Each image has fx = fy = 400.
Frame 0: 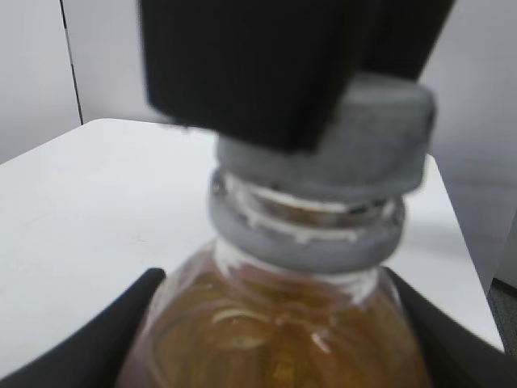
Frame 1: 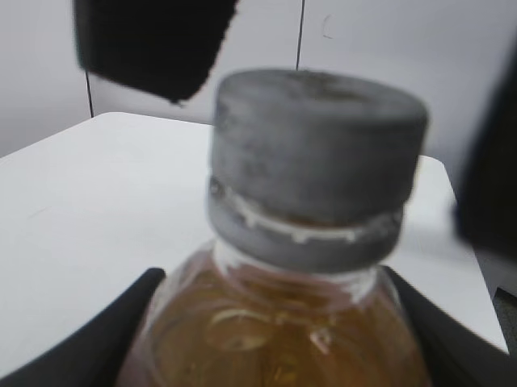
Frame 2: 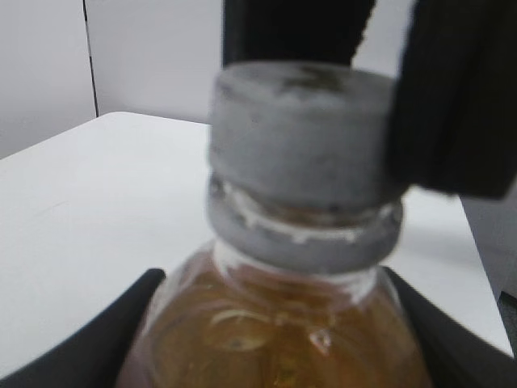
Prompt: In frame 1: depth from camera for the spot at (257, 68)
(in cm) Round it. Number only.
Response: 49

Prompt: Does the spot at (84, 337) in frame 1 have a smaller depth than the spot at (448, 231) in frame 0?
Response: Yes.

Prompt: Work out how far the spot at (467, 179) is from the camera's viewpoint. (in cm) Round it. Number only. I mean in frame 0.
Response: 50

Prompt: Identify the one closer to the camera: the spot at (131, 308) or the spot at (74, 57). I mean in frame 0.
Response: spot at (131, 308)

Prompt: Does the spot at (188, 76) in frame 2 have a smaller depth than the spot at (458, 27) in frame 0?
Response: No.

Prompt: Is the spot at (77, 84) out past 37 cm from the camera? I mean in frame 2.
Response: Yes.

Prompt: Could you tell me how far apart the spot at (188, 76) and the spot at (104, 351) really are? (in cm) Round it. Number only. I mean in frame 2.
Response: 49

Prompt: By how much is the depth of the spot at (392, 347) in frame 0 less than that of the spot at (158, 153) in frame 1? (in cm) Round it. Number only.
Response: 36

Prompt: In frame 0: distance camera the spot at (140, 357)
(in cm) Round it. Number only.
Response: 9

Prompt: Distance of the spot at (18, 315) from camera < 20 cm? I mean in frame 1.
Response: No.

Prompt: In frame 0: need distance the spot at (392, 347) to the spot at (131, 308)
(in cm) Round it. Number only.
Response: 6

